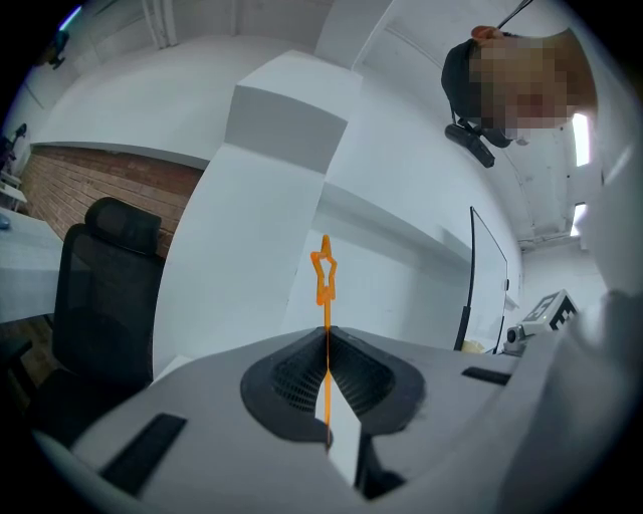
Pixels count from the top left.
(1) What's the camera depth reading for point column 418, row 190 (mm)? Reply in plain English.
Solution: Close to 723 millimeters.
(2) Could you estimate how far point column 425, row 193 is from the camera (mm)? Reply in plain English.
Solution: Its depth is about 743 millimeters.
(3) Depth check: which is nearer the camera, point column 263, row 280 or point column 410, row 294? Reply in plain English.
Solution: Point column 263, row 280 is closer.
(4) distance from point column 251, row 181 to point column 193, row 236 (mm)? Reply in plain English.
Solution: I get 250 millimeters.
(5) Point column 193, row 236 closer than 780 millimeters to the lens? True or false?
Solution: true
